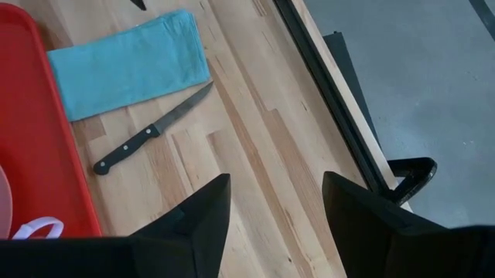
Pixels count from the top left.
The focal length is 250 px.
Operator: Would the tray located at (40, 163) have to move rightward in the picture to reach its centre?
Robot: yes
Operator: Seen from the wrist camera, if the knife located at (153, 130) were carried over to a box held by the gripper, which way would the knife located at (153, 130) move, left or right?
Robot: right
Operator: If I add a logo on one half, which half keeps it off the part of the tray located at (40, 163), right or left?
Robot: right
Operator: If the knife located at (153, 130) slid a bit leftward in the camera's view, would the room between it and the gripper become smaller or larger?
Robot: larger
